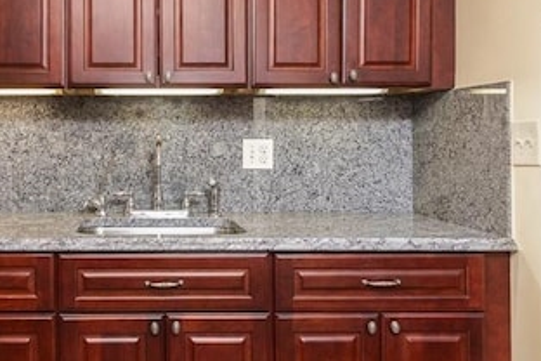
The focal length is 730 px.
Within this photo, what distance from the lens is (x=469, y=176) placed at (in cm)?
245

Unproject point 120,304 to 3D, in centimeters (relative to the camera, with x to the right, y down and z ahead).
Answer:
(-42, 35, 203)

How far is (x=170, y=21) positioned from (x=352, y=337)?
116 centimetres

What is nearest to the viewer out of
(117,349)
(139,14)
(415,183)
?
(117,349)

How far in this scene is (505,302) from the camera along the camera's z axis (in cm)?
220

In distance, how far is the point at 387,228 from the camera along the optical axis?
2367 mm

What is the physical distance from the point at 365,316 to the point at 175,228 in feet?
2.61

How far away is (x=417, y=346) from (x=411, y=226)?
1.41 ft

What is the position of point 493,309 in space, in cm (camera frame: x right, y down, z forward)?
(62, 37, 219)

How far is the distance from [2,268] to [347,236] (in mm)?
985

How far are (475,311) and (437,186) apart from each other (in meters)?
0.60

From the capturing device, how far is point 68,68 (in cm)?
239

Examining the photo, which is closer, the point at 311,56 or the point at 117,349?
the point at 117,349

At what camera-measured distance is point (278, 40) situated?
8.11ft

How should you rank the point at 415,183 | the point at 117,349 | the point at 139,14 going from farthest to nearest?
the point at 415,183 → the point at 139,14 → the point at 117,349

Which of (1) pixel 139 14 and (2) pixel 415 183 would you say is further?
(2) pixel 415 183

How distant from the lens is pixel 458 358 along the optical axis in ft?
7.10

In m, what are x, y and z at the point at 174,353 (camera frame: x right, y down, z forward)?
(-0.27, 0.49, 2.05)

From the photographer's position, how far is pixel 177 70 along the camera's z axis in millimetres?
2430

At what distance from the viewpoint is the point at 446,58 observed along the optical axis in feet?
8.37

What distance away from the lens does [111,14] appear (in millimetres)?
2400

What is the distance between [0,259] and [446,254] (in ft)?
4.15

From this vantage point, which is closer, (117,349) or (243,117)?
(117,349)
